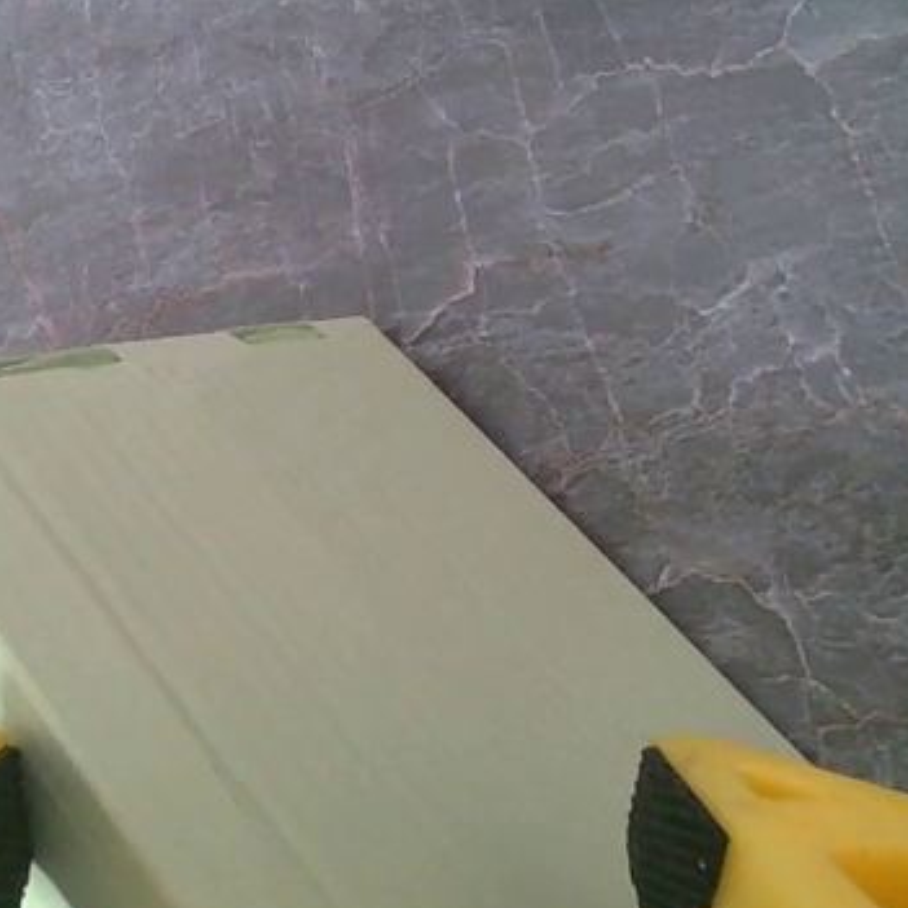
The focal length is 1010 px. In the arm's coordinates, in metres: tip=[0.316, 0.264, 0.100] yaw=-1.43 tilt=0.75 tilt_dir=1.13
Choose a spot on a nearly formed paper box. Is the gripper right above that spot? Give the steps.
Nearly formed paper box: pixel (327, 691)
Where the gripper would land: (368, 760)
Error right in the image ≈ -0.009 m
Error up in the image ≈ 0.003 m
Image right, in the arm's axes = (cos(yaw), sin(yaw)) = (cos(-1.43), sin(-1.43)) = (0.140, -0.990)
Image up, in the arm's axes = (-sin(yaw), cos(yaw)) = (0.990, 0.140)
Move = error right × image right + error up × image up = -0.009 × (0.140, -0.990) + 0.003 × (0.990, 0.140) = (0.002, 0.009) m
Goal = tip + move = (0.316, 0.264) + (0.002, 0.009) = (0.318, 0.273) m
Length of the move = √(0.002² + 0.009²) = 0.009 m
Lined up (within 0.02 m)? 0.009 < 0.02, so yes
